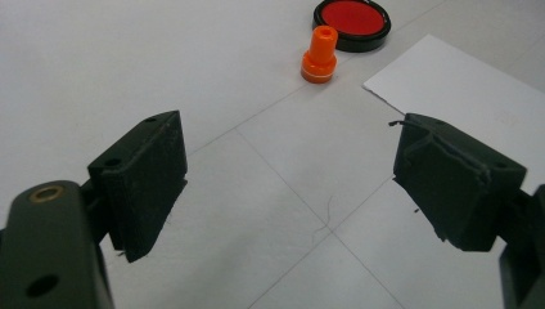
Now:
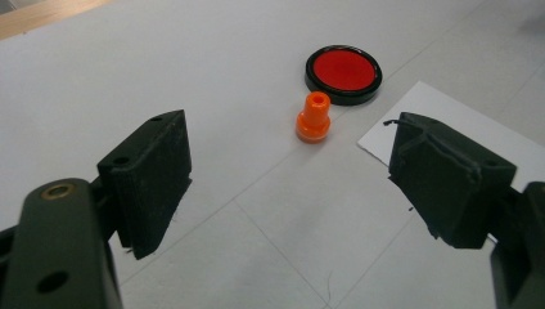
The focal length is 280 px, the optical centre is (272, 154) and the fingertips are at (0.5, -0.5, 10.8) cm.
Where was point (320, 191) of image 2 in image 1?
[323, 125]
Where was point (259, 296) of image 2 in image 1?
[257, 214]
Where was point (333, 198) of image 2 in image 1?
[336, 132]
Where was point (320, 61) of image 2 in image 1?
[329, 8]
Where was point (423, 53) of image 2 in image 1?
[434, 10]
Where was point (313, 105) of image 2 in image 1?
[320, 37]
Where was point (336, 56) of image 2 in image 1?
[345, 5]
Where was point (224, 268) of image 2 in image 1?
[223, 188]
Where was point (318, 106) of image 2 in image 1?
[325, 37]
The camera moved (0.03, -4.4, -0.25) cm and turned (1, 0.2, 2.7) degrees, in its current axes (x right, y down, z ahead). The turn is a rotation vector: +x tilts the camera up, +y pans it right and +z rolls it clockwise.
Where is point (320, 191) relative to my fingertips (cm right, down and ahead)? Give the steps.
Same point in image 1: (323, 125)
Lens distortion: small
Without the rotation = (323, 125) rotated by (-1, -0.2, -2.7) degrees = (321, 128)
Disparity in y = 128 − 191 = -63 px
Pixels from centre = 128 − 154 = -26 px
Depth = (focal length × move down − pixels from centre × move ahead) / disparity = (280 × (-4.4) − (-26) × (-0.25)) / (-63) = (-1232 − 6.5) / (-63) = -1238.5 / (-63) = 19.7 cm
Right of the camera = (x − centre x) × depth / focal length = (320 − 272) × 19.7 / 280 = 3.4 cm
Down from the camera = (y − centre y) × depth / focal length = (191 − 154) × 19.7 / 280 = 2.6 cm
From the fingertips = (right, down, depth) − fingertips = (3.4, 2.6, 19.7) − (0.5, -0.5, 10.8) = (2.9, 3.1, 8.9) cm
Would closing now pinch that exact spot? no
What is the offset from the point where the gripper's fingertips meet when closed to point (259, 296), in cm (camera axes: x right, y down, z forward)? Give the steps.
Same point in image 1: (257, 214)
Lens distortion: small
Without the rotation = (257, 214) rotated by (-1, -0.2, -2.7) degrees = (259, 220)
Disparity in y = 220 − 296 = -76 px
Pixels from centre = 220 − 154 = 66 px
Depth = (focal length × move down − pixels from centre × move ahead) / disparity = (280 × (-4.4) − 66 × (-0.25)) / (-76) = (-1232 − (-16.5)) / (-76) = -1215.5 / (-76) = 16.0 cm
Right of the camera = (x − centre x) × depth / focal length = (259 − 272) × 16.0 / 280 = -0.7 cm
Down from the camera = (y − centre y) × depth / focal length = (296 − 154) × 16.0 / 280 = 8.1 cm
From the fingertips = (right, down, depth) − fingertips = (-0.7, 8.1, 16.0) − (0.5, -0.5, 10.8) = (-1.2, 8.6, 5.2) cm
Would closing now pinch that exact spot? no
